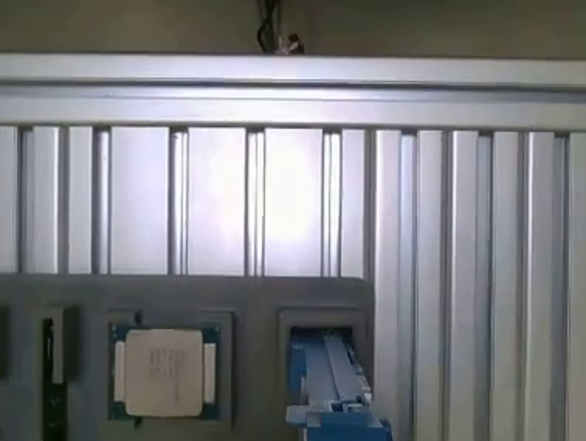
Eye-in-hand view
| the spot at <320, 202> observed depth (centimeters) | 31 |
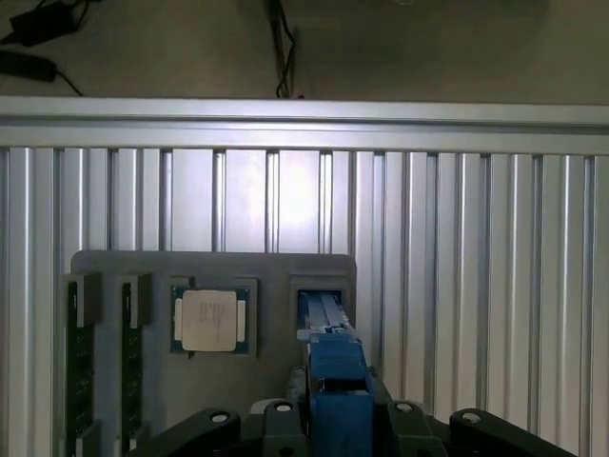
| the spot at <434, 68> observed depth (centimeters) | 112 |
